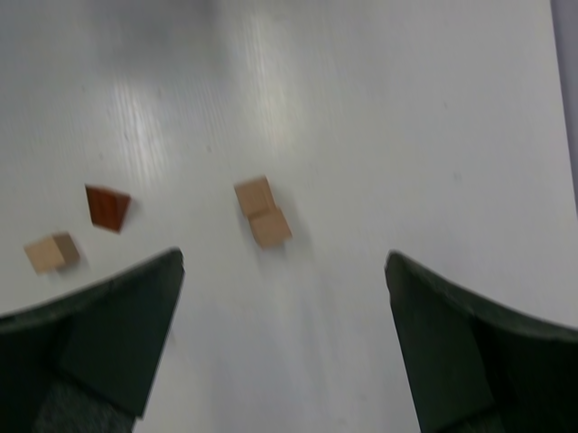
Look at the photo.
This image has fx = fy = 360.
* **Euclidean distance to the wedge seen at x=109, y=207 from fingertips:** 26.8 cm
